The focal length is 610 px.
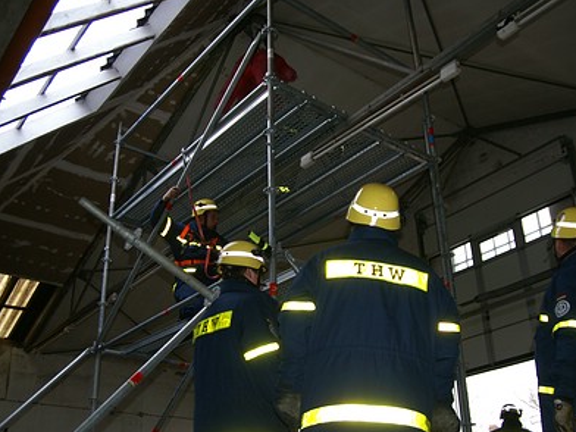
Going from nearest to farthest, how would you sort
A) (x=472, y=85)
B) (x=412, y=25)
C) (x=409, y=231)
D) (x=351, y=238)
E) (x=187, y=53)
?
(x=351, y=238) < (x=412, y=25) < (x=187, y=53) < (x=472, y=85) < (x=409, y=231)

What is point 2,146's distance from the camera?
25.5 ft

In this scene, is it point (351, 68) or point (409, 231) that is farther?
point (409, 231)

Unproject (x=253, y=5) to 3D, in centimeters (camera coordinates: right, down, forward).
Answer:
(-37, -225, 658)

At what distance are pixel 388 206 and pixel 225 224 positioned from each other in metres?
4.82

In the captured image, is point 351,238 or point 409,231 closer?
point 351,238

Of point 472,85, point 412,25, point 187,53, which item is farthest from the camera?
point 472,85

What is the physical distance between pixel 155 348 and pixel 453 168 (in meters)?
7.52

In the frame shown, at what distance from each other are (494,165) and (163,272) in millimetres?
6659

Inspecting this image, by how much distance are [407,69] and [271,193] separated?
2.66 metres

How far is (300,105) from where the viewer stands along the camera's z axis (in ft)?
18.8

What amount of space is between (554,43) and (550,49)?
15 cm

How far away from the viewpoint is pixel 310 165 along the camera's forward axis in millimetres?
6248

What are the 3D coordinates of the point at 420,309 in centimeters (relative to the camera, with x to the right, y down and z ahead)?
(60, 42, 273)

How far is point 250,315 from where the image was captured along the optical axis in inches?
140

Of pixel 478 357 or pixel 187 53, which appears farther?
pixel 478 357

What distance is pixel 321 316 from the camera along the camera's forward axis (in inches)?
107

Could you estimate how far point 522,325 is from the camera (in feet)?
34.8

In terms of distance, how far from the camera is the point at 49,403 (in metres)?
11.0

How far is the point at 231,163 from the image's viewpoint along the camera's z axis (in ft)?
21.8

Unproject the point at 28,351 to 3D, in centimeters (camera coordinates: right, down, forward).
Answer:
(-477, 250, 1116)

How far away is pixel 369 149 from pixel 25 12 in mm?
4312

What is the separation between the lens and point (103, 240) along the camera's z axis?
405 inches
